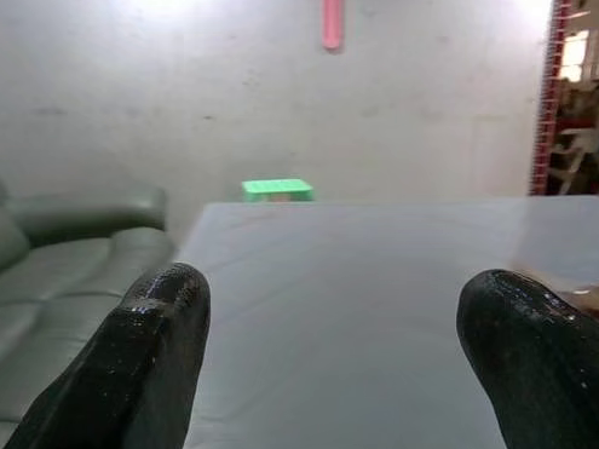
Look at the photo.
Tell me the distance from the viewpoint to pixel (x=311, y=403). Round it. Roughly 0.33 meters
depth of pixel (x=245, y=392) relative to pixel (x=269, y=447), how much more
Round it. Roughly 0.06 meters
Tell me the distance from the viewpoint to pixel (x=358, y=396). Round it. Roughly 0.34 meters
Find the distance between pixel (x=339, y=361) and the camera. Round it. Roughly 0.38 meters
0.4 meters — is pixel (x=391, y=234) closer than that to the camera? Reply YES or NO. NO
